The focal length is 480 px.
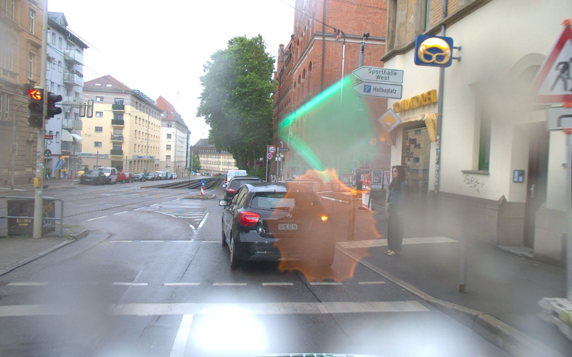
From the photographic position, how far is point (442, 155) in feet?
40.7

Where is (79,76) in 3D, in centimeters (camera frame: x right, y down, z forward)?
(-2650, -1184, 6050)

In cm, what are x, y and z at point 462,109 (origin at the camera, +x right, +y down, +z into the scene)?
(409, -149, 1145)

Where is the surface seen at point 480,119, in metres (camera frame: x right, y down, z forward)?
(4.21, -1.19, 10.68)

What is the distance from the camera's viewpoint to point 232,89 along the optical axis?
6502 cm

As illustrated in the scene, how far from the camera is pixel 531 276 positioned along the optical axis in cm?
695

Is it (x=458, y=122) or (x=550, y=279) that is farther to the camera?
(x=458, y=122)

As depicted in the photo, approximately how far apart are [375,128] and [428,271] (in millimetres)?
31476

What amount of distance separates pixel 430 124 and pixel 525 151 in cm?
328

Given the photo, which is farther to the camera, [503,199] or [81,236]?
[81,236]

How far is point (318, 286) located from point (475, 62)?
666 centimetres

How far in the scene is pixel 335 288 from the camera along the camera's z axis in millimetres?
7489

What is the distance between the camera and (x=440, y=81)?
500 inches

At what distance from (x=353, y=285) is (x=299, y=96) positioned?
41.7m

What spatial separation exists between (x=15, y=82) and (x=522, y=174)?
39.3m

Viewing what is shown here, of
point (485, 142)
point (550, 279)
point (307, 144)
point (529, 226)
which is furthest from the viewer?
point (307, 144)

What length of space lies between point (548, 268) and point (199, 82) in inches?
2773

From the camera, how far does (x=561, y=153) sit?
26.1 ft

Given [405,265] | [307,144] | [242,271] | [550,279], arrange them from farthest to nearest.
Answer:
[307,144], [405,265], [242,271], [550,279]

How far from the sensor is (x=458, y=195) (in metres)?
11.4

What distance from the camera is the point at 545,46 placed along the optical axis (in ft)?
27.6

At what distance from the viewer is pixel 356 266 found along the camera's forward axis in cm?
861

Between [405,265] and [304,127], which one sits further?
[304,127]
